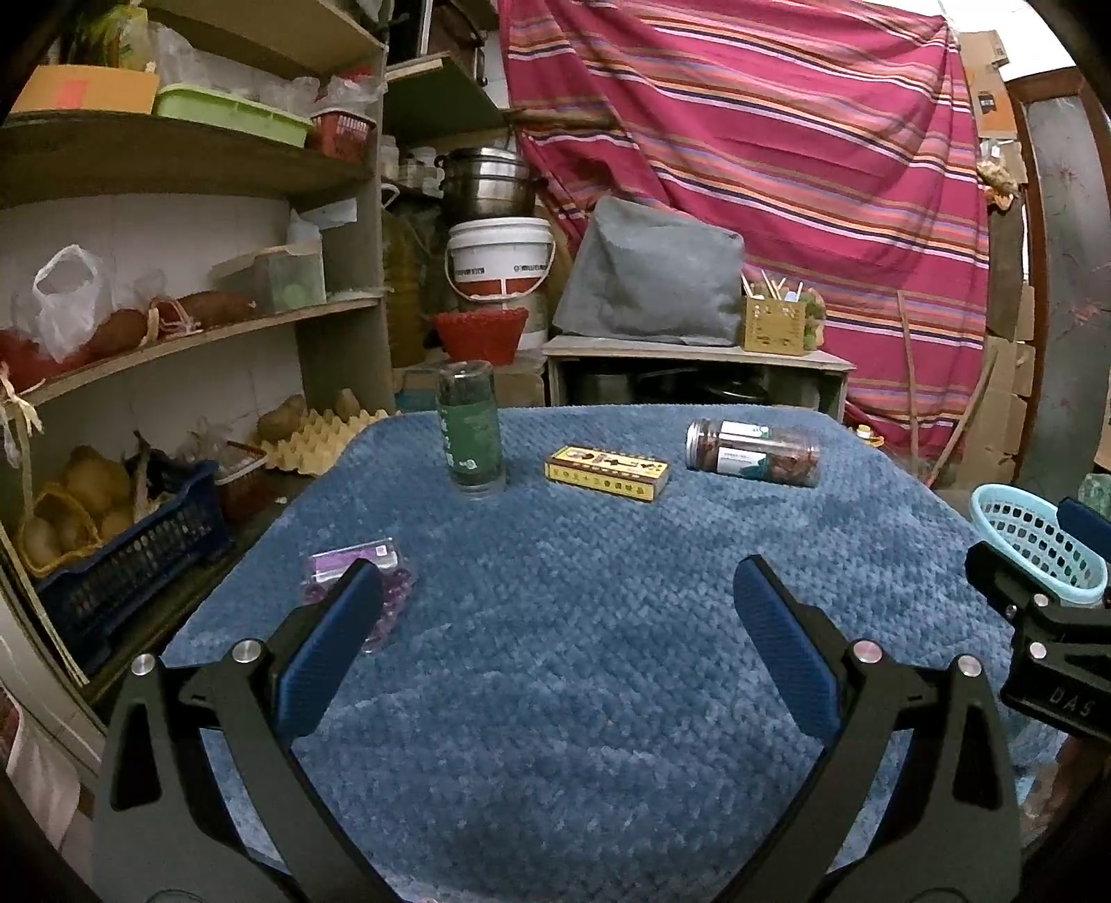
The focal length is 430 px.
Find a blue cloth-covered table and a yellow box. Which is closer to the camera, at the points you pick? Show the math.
Blue cloth-covered table: pixel (591, 660), depth ≈ 22.8 cm
Yellow box: pixel (608, 473), depth ≈ 42.4 cm
Depths: 22.8 < 42.4
Answer: blue cloth-covered table
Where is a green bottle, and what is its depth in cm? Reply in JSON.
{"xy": [471, 428], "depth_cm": 39.5}
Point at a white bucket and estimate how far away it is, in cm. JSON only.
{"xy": [500, 258], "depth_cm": 105.8}
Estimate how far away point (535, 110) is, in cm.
109.1
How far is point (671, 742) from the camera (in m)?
0.169
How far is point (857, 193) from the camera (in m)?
0.999
